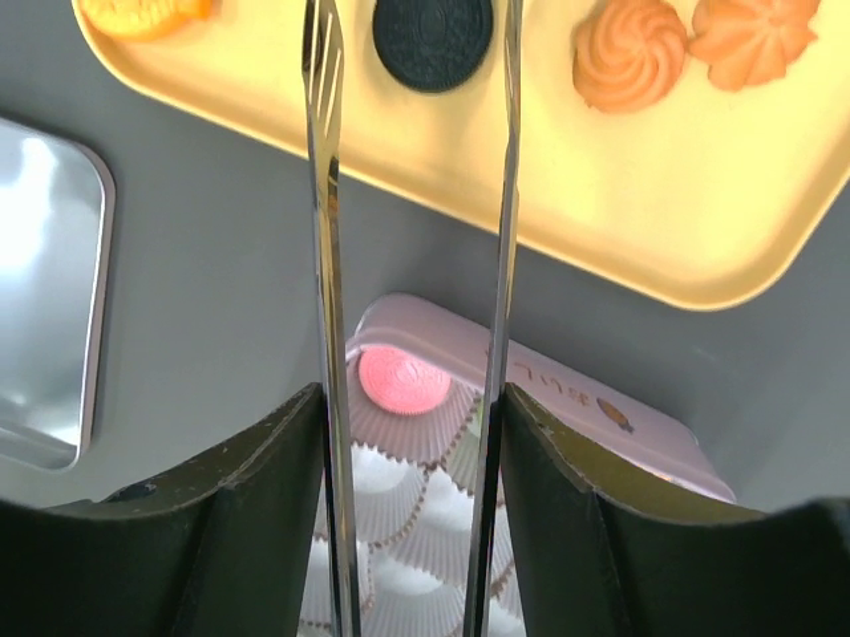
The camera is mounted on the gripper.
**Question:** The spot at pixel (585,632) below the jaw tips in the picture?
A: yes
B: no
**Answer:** A

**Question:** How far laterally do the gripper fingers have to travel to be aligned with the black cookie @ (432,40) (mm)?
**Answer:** right by 7 mm

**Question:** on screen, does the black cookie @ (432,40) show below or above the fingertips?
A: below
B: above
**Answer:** B

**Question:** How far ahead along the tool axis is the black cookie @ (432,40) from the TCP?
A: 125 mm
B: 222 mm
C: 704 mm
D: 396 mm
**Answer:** A

